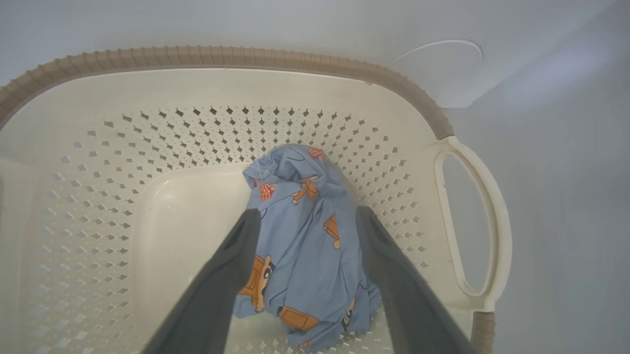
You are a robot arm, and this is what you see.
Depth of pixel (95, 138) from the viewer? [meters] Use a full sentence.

Relative to the camera, pixel (95, 138) sits at a depth of 0.170 m.

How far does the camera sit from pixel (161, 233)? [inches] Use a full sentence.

In camera coordinates, pixel (161, 233) has a depth of 9.8 in.

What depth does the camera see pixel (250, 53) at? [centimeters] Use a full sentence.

The range from the camera to pixel (250, 53) is 16.4 cm.

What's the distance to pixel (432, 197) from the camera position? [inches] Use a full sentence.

The distance between the lens and pixel (432, 197) is 6.9 in.

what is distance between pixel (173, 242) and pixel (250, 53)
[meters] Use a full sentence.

Pixel (173, 242) and pixel (250, 53) are 0.207 m apart.

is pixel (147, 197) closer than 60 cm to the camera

Yes.

